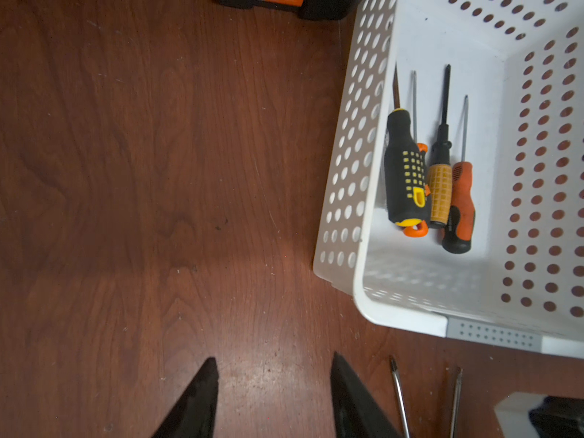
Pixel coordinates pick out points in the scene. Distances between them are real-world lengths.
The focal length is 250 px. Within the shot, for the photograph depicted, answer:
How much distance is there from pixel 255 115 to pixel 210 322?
0.163 metres

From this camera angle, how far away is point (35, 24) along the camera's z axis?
168mm

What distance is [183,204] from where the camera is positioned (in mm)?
189

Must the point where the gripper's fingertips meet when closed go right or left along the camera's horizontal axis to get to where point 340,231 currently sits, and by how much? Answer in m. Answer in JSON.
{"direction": "right", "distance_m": 0.039}

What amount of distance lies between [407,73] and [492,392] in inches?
12.50

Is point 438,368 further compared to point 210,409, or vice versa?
point 438,368

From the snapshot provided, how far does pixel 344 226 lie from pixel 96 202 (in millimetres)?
178

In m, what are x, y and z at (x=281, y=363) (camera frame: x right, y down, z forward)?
(-0.009, 0.112, 0.202)

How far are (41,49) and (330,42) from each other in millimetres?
231

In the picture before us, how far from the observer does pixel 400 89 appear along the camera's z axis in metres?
0.255

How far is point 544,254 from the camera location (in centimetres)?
23.6

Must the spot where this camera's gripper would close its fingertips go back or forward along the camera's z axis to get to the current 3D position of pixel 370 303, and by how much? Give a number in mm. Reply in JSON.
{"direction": "forward", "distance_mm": 44}

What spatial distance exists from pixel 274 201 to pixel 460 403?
0.262 metres

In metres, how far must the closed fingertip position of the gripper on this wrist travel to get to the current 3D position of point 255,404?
0.135

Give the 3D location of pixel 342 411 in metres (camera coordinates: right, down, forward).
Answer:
(0.016, 0.058, 0.079)

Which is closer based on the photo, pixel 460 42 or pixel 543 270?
pixel 543 270

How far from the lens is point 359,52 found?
0.208 metres

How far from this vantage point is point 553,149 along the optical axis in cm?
24.6

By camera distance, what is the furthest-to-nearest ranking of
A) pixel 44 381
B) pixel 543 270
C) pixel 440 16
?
pixel 440 16 > pixel 543 270 > pixel 44 381

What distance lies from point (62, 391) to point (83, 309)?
5.2cm

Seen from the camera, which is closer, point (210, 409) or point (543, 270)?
point (210, 409)

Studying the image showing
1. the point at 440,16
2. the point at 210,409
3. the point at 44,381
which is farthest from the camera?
the point at 440,16

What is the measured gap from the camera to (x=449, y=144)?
0.251 meters

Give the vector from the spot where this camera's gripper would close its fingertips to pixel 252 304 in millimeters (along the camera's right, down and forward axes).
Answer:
(-26, 14, 106)

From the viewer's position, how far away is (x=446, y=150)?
0.250m

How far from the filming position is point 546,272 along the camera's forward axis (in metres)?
0.232

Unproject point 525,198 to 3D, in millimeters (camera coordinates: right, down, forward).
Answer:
(232, -19, 259)
